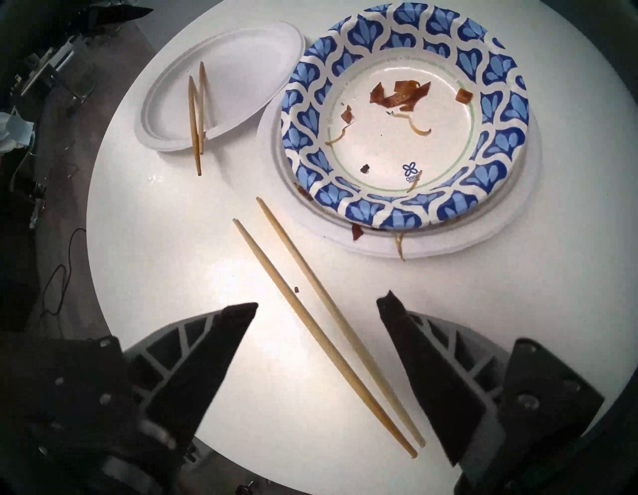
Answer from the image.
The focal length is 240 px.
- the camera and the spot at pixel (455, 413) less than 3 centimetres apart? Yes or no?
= no
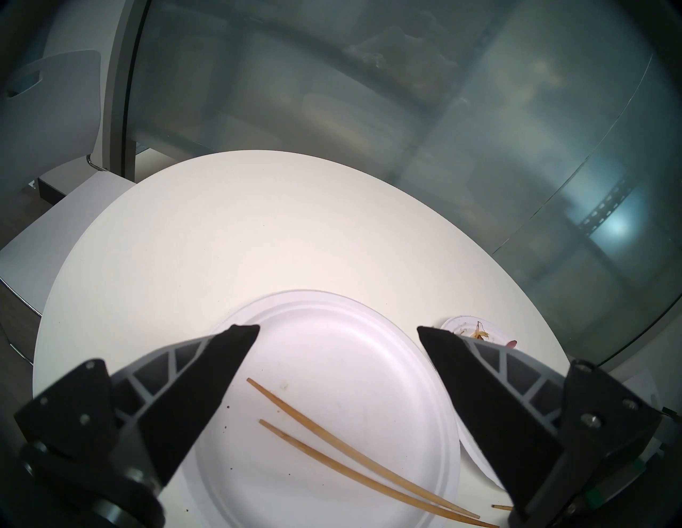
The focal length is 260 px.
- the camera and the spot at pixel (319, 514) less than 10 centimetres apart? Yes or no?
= no
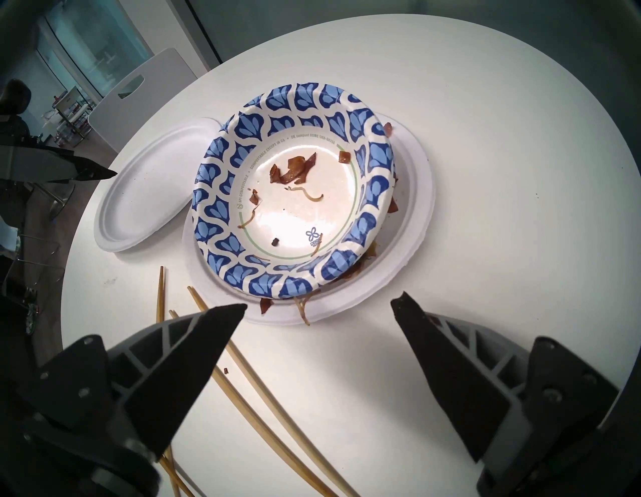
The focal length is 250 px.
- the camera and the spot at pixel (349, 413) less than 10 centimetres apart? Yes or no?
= no
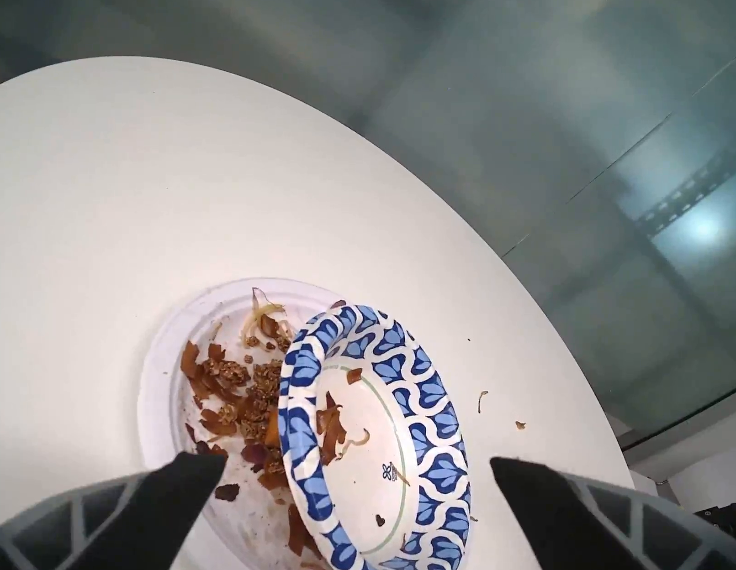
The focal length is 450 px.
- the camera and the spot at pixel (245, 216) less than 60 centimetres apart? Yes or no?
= yes
